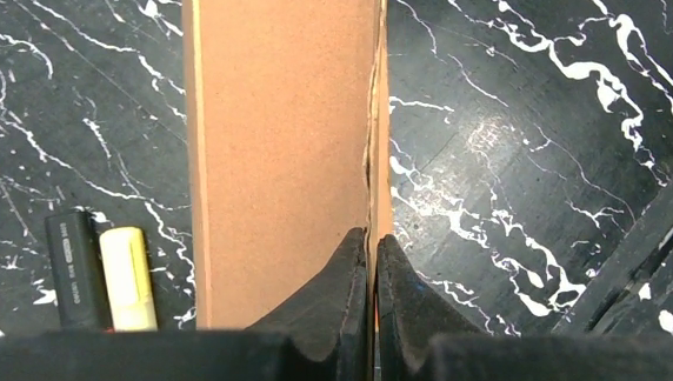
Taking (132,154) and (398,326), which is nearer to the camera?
(398,326)

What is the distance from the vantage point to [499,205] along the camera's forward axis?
1.120 feet

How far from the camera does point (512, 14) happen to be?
33.5 centimetres

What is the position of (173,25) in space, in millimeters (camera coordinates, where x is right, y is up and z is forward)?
(-99, 102, 320)

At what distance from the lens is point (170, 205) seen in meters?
0.33

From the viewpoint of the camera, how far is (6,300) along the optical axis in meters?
0.32

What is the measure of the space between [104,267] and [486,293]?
244 mm

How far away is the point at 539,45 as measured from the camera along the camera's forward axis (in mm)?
338

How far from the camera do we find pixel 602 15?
1.115 ft

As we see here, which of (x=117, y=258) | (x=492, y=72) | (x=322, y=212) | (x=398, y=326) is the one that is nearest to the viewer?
(x=398, y=326)

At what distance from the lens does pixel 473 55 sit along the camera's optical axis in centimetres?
33.5

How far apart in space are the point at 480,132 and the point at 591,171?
8.7 cm

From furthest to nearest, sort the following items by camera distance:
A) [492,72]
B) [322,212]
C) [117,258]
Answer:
1. [492,72]
2. [117,258]
3. [322,212]

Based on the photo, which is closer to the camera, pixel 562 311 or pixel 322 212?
pixel 322 212

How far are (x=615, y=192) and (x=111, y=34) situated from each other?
35.1 centimetres

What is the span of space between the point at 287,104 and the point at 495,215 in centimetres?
21.6

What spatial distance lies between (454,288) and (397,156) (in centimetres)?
9.8

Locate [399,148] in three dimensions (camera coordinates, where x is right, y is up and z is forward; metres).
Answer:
(0.043, 0.028, 0.334)

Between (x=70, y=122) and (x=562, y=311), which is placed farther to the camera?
(x=562, y=311)

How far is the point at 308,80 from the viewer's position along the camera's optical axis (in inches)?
6.53

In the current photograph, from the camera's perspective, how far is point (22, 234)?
32.0cm

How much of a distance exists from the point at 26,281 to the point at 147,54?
0.510 ft

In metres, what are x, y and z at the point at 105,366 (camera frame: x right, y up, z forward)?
(-0.015, -0.011, 0.034)
